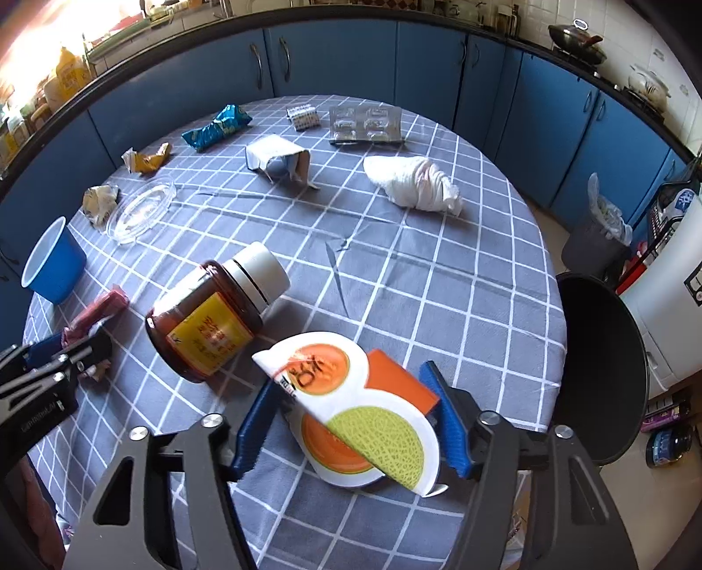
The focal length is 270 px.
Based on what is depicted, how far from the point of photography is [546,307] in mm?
136

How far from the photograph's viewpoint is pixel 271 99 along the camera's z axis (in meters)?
0.33

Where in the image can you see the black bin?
(601,373)

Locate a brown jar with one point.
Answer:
(215, 320)

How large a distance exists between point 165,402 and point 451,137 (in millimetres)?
341

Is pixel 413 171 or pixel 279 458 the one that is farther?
pixel 413 171

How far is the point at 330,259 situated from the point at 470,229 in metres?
0.10

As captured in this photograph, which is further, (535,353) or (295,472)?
(535,353)

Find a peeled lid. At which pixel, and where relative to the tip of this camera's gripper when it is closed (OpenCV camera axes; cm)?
(356,404), offset (0.1, -0.1, -4.4)

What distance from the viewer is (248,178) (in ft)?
0.69

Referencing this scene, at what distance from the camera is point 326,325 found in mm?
137

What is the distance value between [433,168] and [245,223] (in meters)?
0.14

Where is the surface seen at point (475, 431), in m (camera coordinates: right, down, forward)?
(0.040, 0.043, 0.072)

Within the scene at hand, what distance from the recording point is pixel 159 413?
11.1 centimetres

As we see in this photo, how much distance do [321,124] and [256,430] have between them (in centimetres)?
30.3

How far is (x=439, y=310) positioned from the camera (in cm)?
14.0

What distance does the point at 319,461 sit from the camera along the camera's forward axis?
0.10 m

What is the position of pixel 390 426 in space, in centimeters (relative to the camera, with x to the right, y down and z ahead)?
(1.3, 4.3, 8.1)

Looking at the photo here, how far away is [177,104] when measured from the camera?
33.2cm

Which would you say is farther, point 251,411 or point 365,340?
point 365,340
